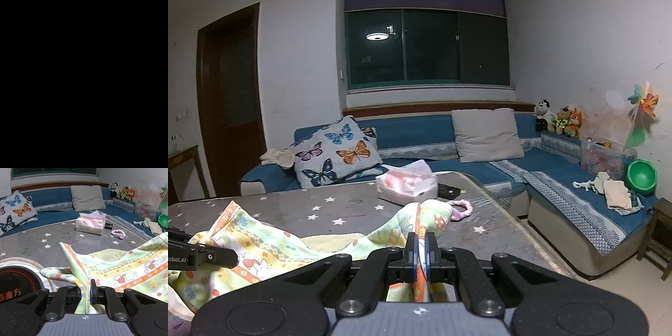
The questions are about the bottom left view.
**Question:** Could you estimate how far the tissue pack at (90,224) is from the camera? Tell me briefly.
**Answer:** From the viewpoint of this photo, the tissue pack at (90,224) is 495 mm away.

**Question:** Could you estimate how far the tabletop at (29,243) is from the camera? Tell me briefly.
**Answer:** From the viewpoint of this photo, the tabletop at (29,243) is 432 mm away.

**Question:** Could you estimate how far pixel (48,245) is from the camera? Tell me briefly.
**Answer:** From the viewpoint of this photo, pixel (48,245) is 425 mm away.

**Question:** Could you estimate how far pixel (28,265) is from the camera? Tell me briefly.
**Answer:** From the viewpoint of this photo, pixel (28,265) is 336 mm away.

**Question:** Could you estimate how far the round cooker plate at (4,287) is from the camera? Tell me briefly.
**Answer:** From the viewpoint of this photo, the round cooker plate at (4,287) is 260 mm away.

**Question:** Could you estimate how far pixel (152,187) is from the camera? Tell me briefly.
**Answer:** From the viewpoint of this photo, pixel (152,187) is 1534 mm away.

